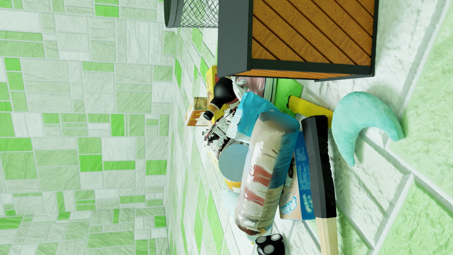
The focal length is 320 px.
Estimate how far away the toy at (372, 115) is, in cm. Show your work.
Edge pixels: (335, 143), (392, 110)
Real span across the view ≈ 8.5 cm
Span in pixels = sqrt((392 - 335)^2 + (143 - 110)^2) = 66 px
Depth = focal length * real span / span in pixels = 320 * 8.5 / 66 = 41.2 cm
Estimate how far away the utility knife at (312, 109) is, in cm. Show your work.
Edge pixels: (288, 100), (331, 120)
Real span across the view ≈ 7.9 cm
Span in pixels = sqrt((331 - 288)^2 + (120 - 100)^2) = 47 px
Depth = focal length * real span / span in pixels = 320 * 7.9 / 47 = 53.8 cm
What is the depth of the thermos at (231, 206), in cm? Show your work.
Edge pixels: (223, 188), (271, 234)
Real span across the view ≈ 16.4 cm
Span in pixels = sqrt((271 - 223)^2 + (234 - 188)^2) = 66 px
Depth = focal length * real span / span in pixels = 320 * 16.4 / 66 = 79.5 cm
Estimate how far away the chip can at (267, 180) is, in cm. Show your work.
Edge pixels: (282, 112), (248, 235)
Real span across the view ≈ 22.5 cm
Span in pixels = sqrt((282 - 248)^2 + (235 - 112)^2) = 128 px
Depth = focal length * real span / span in pixels = 320 * 22.5 / 128 = 56.2 cm
